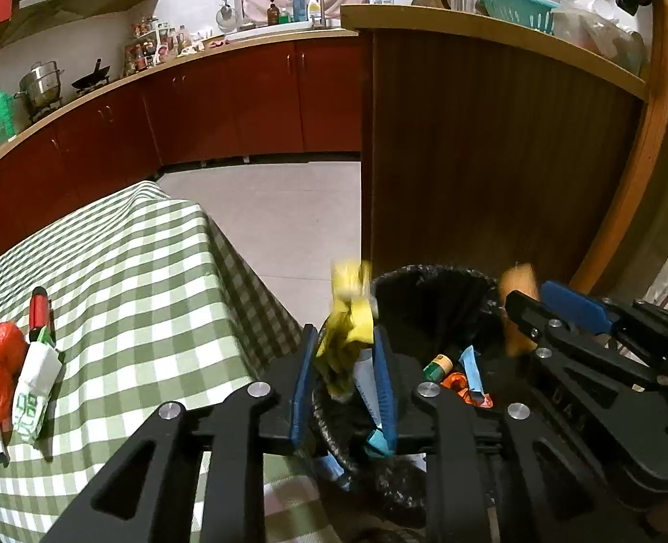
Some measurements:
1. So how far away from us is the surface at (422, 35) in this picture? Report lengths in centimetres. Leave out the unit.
30.9
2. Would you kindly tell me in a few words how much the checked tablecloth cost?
Sorry, I can't tell its price.
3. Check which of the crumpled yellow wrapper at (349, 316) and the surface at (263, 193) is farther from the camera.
surface at (263, 193)
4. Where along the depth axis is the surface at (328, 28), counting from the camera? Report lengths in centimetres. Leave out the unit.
141.3
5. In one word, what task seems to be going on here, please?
Cleaning
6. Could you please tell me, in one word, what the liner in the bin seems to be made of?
Plastic
